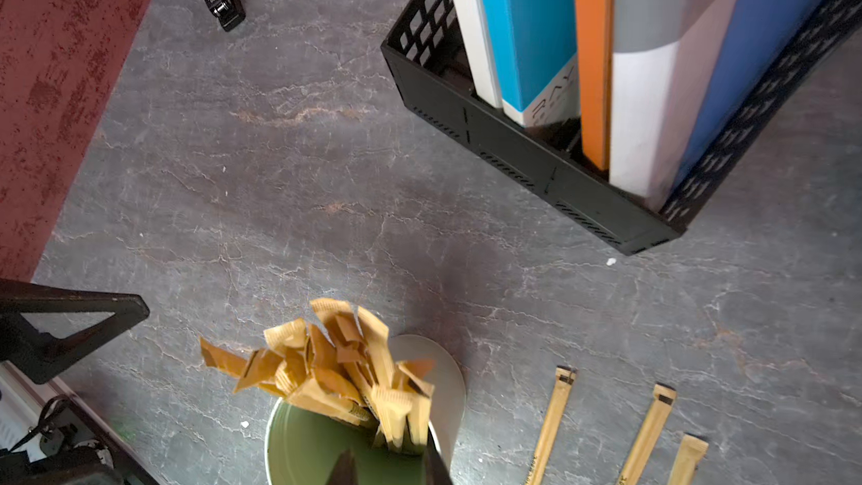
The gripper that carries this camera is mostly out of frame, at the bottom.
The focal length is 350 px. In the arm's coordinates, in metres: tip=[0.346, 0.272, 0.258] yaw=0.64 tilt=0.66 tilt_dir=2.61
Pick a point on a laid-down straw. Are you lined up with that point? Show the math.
Laid-down straw: at (664, 394)
Spot straight below the gripper: (422, 435)
Error right in the picture ≈ 0.155 m
Error up in the picture ≈ -0.011 m, ignoring height (the point only appears above the landing spot because of the viewpoint)
Picture right, in the arm's axes = (cos(yaw), sin(yaw)) = (cos(0.64), sin(0.64)) = (0.802, 0.597)
Picture up, in the arm's axes = (-sin(yaw), cos(yaw)) = (-0.597, 0.802)
Move = error right * picture right + error up * picture up = 0.155 * (0.802, 0.597) + (-0.011) * (-0.597, 0.802) = (0.131, 0.084) m
Goal = tip + move = (0.346, 0.272) + (0.131, 0.084) = (0.477, 0.356) m
Length of the move = sqrt(0.131^2 + 0.084^2) = 0.156 m
Lined up (within 0.02 m)? 0.156 >= 0.02, so no
